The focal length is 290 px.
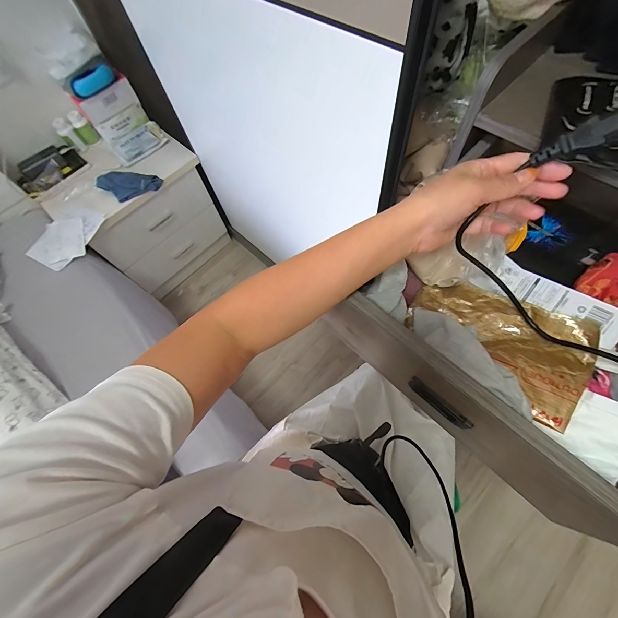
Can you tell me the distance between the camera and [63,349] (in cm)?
102.5

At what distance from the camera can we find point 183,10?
84.2 centimetres

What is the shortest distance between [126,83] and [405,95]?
42.86 inches

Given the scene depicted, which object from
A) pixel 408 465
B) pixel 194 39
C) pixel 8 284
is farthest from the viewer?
pixel 194 39

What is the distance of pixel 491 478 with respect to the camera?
965 millimetres

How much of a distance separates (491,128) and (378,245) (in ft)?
0.976

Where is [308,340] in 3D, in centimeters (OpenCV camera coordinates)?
(-0.3, 12.8, 121.4)

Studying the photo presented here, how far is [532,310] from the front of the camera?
1.091 feet

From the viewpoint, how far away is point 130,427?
0.199 meters

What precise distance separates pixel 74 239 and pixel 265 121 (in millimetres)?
919

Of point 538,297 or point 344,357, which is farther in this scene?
point 344,357

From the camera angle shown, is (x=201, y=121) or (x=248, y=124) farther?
(x=248, y=124)

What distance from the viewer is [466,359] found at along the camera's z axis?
0.309 metres

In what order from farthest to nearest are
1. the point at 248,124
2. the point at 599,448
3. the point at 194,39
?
the point at 248,124
the point at 194,39
the point at 599,448

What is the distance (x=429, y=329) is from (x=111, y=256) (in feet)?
3.462

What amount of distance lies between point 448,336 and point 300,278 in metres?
0.178

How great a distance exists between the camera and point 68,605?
0.456 feet

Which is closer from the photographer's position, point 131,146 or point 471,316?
point 471,316

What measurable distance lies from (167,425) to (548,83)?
0.602 meters

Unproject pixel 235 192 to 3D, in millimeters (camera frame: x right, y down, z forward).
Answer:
(-359, -571, 1442)

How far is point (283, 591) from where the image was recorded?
0.178 meters

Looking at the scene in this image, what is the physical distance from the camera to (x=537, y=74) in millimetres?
395

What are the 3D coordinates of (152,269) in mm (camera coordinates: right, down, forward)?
(-629, -159, 1185)
